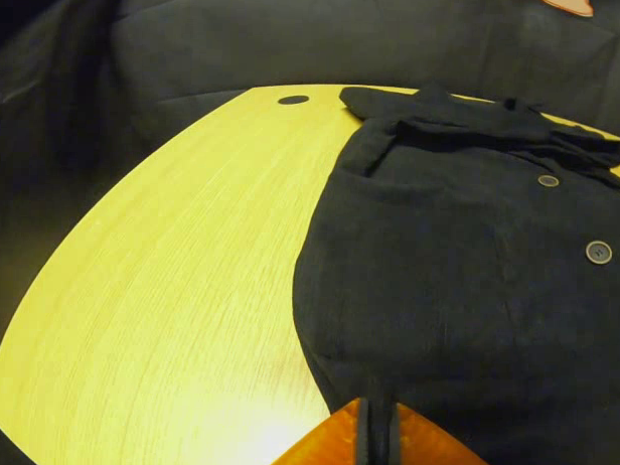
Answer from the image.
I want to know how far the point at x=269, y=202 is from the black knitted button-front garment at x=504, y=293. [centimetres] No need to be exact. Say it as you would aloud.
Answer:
Nineteen centimetres
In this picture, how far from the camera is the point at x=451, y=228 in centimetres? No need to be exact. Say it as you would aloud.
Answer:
Twenty-one centimetres
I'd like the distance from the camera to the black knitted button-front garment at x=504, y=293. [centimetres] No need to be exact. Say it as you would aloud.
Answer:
Sixteen centimetres
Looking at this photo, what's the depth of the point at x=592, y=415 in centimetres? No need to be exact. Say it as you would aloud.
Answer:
Nine centimetres
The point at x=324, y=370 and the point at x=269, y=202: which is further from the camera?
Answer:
The point at x=269, y=202
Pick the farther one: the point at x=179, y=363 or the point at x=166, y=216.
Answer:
The point at x=166, y=216
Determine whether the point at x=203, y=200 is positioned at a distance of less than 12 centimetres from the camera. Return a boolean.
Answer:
False
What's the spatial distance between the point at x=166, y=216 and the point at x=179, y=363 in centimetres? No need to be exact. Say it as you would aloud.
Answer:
Sixteen centimetres
